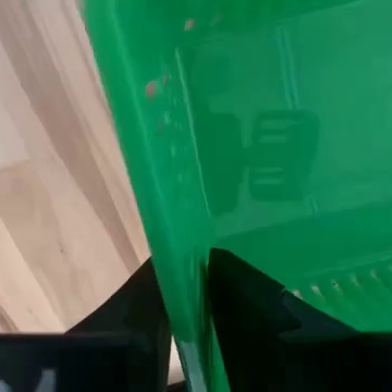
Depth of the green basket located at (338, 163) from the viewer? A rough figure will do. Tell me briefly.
That's 0.17 meters.
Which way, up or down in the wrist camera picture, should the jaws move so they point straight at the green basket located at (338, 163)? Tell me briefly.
Up, in its own frame.
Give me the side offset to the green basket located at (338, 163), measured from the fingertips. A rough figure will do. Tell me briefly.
0.07 meters to the right or so.
